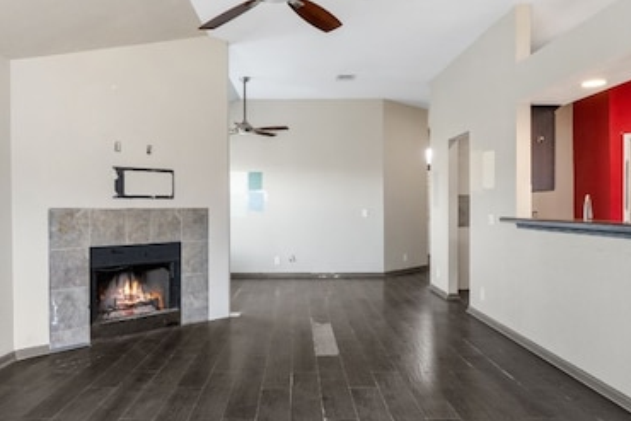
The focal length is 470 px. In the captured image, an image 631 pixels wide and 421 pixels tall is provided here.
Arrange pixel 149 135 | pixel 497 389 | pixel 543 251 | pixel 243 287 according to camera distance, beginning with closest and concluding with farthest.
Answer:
pixel 497 389, pixel 543 251, pixel 149 135, pixel 243 287

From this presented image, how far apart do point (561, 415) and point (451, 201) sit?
12.2ft

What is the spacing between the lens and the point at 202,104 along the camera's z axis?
4909 millimetres

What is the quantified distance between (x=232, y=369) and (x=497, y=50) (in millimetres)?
3839

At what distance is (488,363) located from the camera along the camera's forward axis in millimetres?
3763

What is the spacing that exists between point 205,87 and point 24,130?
70.6 inches

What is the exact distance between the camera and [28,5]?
10.3 ft

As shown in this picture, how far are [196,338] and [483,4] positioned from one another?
4.03 metres

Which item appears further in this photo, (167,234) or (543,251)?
(167,234)

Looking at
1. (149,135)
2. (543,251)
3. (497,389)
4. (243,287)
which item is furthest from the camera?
(243,287)

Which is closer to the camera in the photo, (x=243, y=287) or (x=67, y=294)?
(x=67, y=294)

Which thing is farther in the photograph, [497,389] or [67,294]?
[67,294]

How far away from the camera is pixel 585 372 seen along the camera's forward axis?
3321 millimetres

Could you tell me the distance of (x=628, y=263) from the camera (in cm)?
289

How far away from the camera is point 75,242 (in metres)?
4.15

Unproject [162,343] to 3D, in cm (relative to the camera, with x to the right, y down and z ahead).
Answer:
(-142, 123, 430)

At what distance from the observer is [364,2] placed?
4.00 metres

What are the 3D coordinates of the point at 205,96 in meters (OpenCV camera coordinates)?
(-1.19, -1.22, 4.93)

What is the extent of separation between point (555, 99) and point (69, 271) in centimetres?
455

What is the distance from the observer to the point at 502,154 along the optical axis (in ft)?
15.0

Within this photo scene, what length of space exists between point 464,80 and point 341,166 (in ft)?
9.34

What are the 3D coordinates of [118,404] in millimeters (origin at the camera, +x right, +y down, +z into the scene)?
(-1261, 1236, 2954)

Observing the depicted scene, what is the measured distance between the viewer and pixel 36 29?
3457 millimetres
